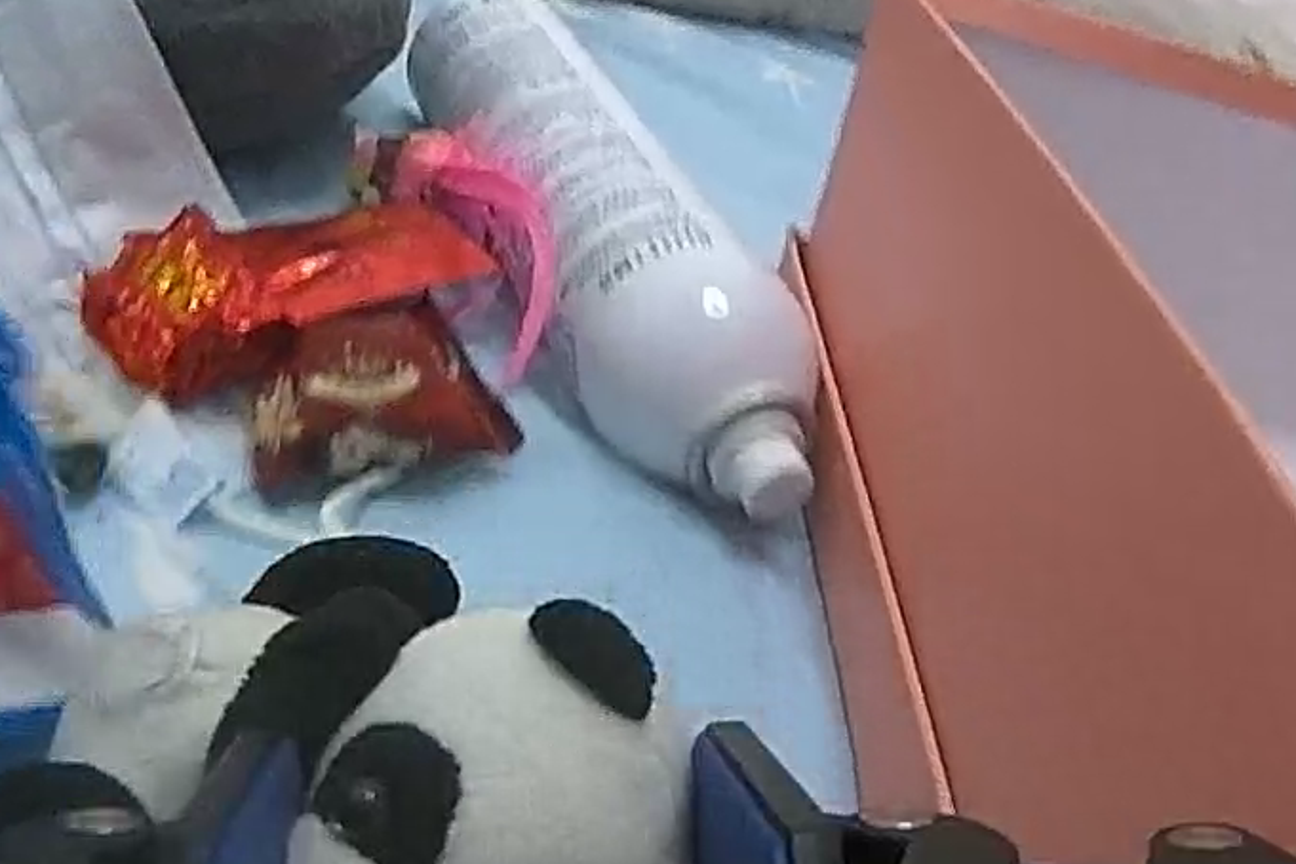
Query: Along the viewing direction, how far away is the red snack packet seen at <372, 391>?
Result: 32.2 centimeters.
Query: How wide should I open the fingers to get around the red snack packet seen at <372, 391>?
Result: 5.4 centimeters.
